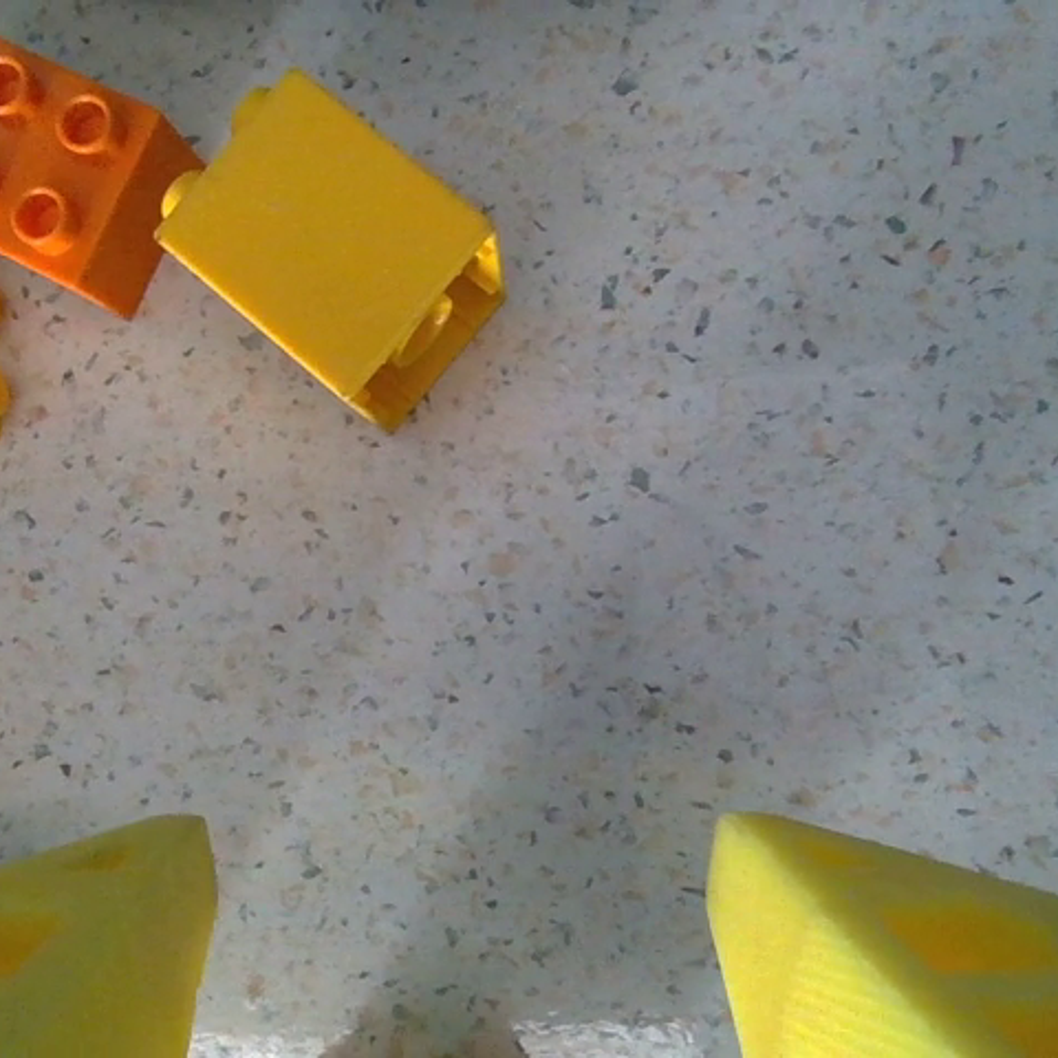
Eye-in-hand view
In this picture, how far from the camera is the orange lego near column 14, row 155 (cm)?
Its depth is about 13.8 cm.

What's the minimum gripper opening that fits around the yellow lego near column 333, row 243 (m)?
I'd estimate 0.032 m.

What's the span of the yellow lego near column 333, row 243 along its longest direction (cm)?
I'd guess 4.7 cm.

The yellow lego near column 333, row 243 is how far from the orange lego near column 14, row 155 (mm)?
Somewhere around 61 mm.

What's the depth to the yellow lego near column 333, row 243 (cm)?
About 11.9 cm.

